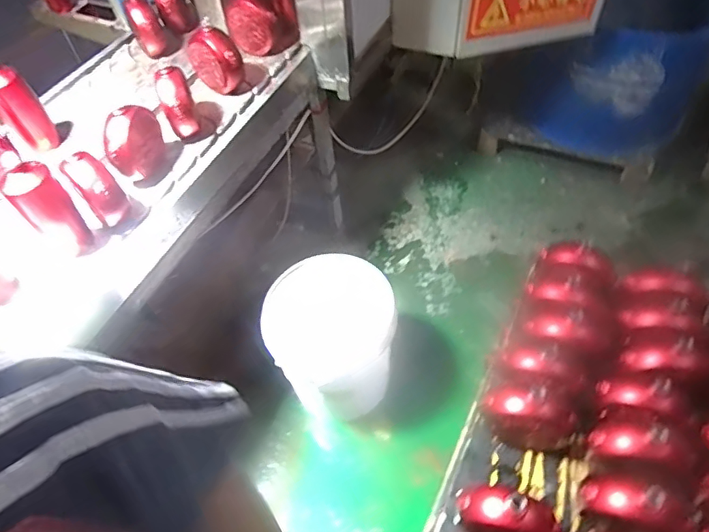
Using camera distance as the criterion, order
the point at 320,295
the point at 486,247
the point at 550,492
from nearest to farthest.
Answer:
the point at 550,492 < the point at 320,295 < the point at 486,247

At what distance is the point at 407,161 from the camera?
1981 mm

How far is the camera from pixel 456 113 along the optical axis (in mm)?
2424

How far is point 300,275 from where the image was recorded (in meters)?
1.272

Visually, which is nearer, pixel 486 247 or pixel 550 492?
pixel 550 492

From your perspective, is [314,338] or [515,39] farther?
[515,39]

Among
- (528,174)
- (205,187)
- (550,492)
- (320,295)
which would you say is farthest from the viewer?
(528,174)

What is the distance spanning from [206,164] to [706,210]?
1.597 meters

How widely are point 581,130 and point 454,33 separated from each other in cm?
66.8

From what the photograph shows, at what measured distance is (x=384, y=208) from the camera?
6.142 ft

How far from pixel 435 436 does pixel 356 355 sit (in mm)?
296

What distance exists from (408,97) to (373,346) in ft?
4.390

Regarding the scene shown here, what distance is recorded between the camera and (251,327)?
1.567 metres

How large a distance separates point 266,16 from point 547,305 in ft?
2.949

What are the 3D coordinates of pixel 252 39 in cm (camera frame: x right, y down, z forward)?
(-24.5, -54.3, 122.9)

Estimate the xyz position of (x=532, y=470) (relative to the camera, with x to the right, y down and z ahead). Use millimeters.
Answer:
(293, 337, 860)

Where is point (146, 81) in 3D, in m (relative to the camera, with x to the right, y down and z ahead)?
(-0.510, -0.451, 1.249)

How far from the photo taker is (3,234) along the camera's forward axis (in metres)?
1.038

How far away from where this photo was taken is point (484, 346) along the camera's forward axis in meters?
1.514

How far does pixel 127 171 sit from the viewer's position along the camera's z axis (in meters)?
0.970

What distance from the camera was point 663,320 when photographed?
875mm

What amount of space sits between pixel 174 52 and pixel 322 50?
0.367m

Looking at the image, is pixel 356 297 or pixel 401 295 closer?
pixel 356 297
